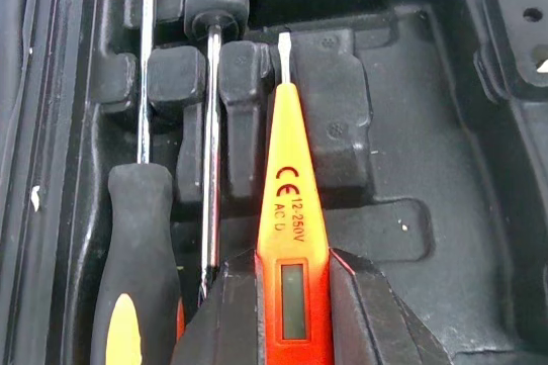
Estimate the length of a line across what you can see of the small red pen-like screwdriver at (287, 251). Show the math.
Actual size ~ 1.6 cm
Edges: (257, 253), (328, 250)
Size in the image = sqrt((328 - 257)**2 + (253 - 250)**2) = 71 px
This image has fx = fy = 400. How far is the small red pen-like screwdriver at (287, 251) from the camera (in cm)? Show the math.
Depth = focal length * actual size / size in the image = 400 * 1.6 / 71 = 9.0 cm
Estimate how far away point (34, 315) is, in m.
0.101
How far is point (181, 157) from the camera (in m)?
0.116
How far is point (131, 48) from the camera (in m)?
0.133
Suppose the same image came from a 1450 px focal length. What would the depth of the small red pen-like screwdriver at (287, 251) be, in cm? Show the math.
Depth = focal length * actual size / size in the image = 1450 * 1.6 / 71 = 32.7 cm
